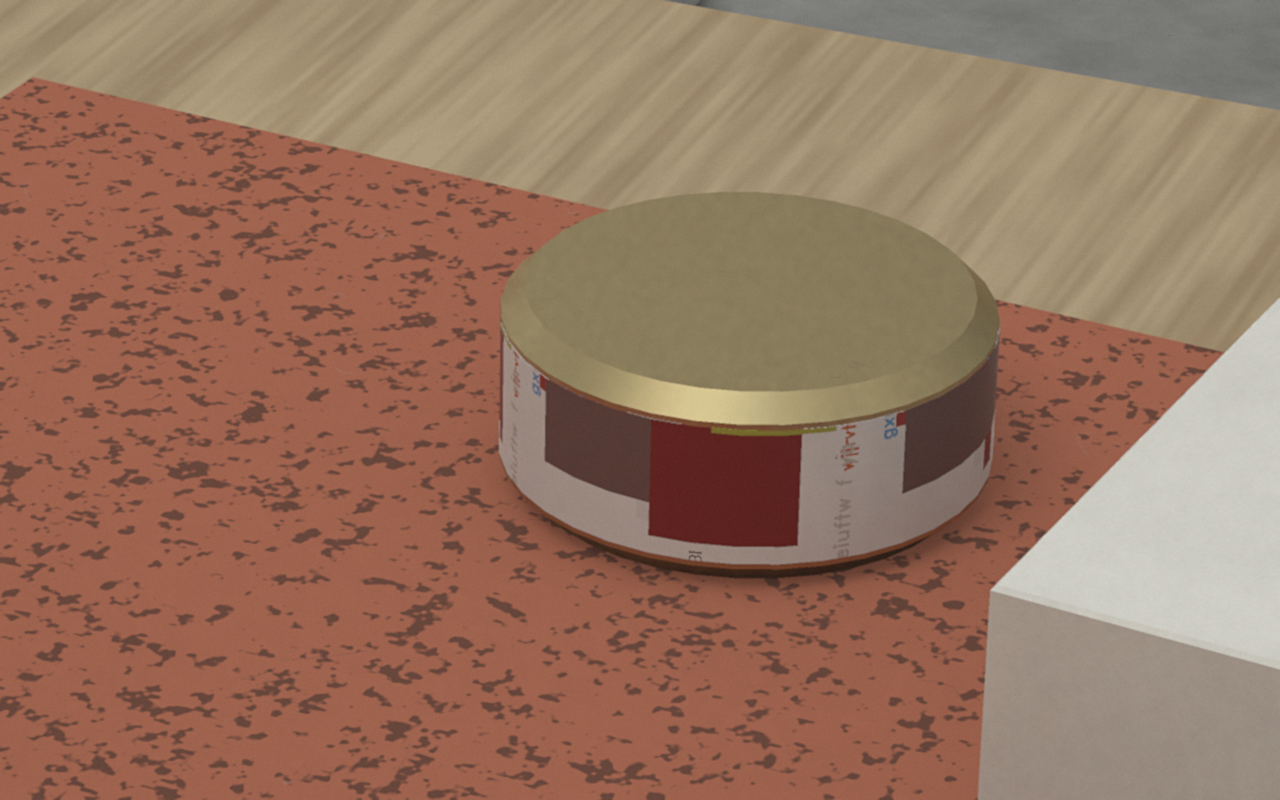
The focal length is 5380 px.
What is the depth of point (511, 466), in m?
0.914
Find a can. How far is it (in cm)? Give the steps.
Pixel: (747, 384)
Edges: (500, 382), (996, 388)
Size in pixels = sqrt((996 - 500)^2 + (388 - 382)^2) = 496 px
Real size: about 8.4 cm
Depth = focal length * real size / size in pixels = 5380 * 8.4 / 496 = 91.1 cm
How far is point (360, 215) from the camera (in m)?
1.018
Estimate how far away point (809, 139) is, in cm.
105.7
